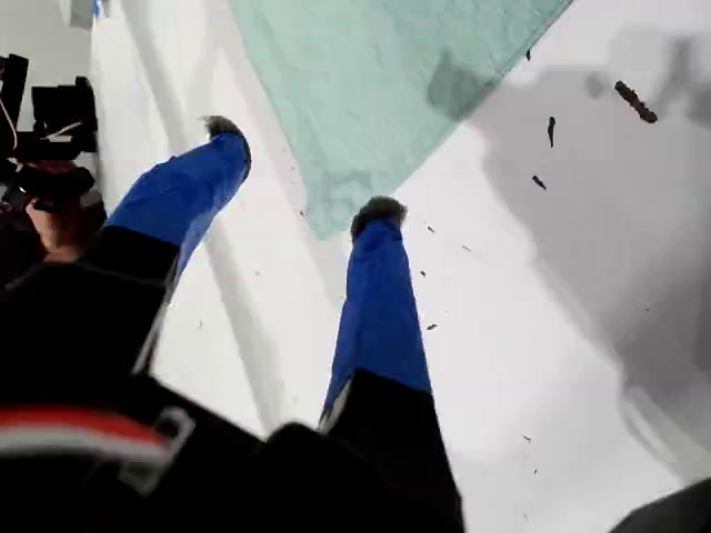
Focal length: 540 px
camera to the surface at [619, 330] distance pls
Measure in millimeters. Digits only.
168
In this picture, how far from the camera is the surface at [627, 86]? Measure in millimeters. Digits only.
149
What's the length of the vector from the surface at [627, 86] to the surface at [619, 330]? Measure in millimeters. Digits only.
71
